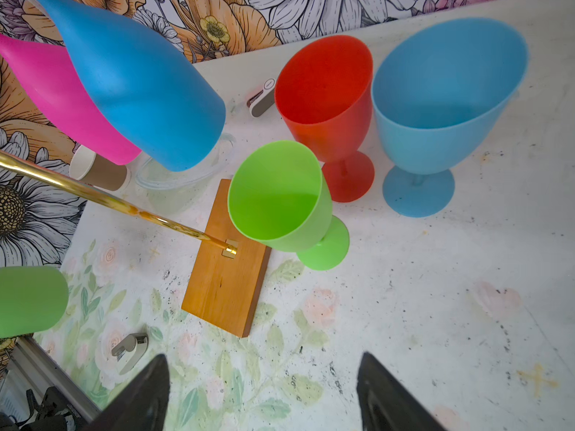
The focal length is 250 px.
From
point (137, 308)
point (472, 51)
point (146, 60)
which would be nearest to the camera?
point (146, 60)

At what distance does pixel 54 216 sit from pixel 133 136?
0.636 meters

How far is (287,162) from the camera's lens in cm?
22.9

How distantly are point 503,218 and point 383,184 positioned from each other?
0.123 metres

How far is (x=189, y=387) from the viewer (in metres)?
0.342

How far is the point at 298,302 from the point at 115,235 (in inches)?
17.58

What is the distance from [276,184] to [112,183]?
18.67 inches

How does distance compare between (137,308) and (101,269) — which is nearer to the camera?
(137,308)

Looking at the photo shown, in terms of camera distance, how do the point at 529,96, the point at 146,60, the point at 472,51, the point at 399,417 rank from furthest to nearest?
the point at 529,96 > the point at 472,51 > the point at 146,60 > the point at 399,417

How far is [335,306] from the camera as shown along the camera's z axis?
1.017 feet

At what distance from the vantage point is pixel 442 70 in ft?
0.710

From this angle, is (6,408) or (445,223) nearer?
(445,223)

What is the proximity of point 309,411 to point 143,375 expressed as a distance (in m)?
0.279

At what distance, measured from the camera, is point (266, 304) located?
1.120ft

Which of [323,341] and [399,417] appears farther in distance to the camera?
[323,341]

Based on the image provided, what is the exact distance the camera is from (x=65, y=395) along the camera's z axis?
41.8 cm

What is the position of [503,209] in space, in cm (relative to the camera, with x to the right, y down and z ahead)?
(22.7, -0.5, 28.6)

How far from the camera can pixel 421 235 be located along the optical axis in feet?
0.996

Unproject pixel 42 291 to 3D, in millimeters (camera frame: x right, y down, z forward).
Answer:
(-308, 88, 272)

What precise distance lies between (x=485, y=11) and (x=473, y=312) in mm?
368

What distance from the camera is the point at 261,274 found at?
344mm

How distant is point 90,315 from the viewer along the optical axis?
1.522ft

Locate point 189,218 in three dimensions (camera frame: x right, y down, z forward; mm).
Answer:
(-187, 6, 445)
